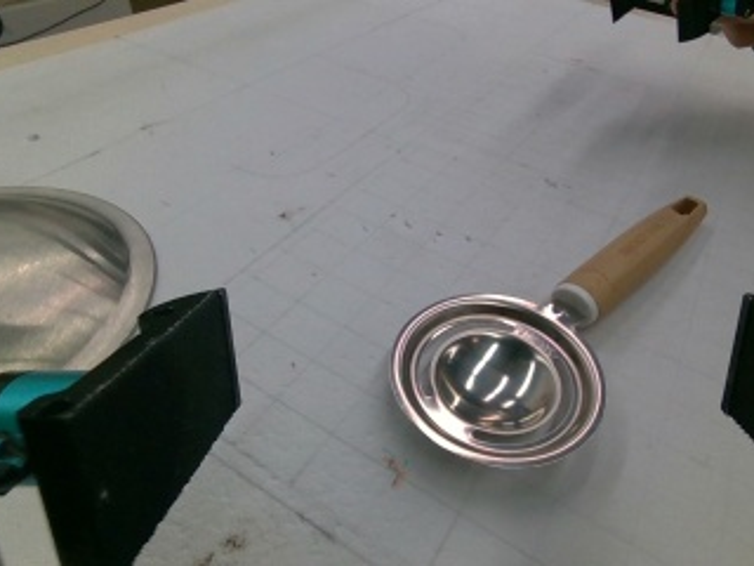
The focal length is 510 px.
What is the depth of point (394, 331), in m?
0.20
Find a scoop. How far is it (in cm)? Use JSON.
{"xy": [495, 373], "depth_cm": 18.2}
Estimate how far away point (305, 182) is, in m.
0.27
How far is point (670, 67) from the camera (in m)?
0.45
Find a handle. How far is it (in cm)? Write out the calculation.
Location: (606, 277)
Edge pixels: (617, 237), (649, 275)
Span in pixels = sqrt((649 - 617)^2 + (275 - 237)^2) = 50 px
Physical span ≈ 2.1 cm
Depth = focal length * physical span / span in pixels = 510 * 2.1 / 50 = 21.4 cm
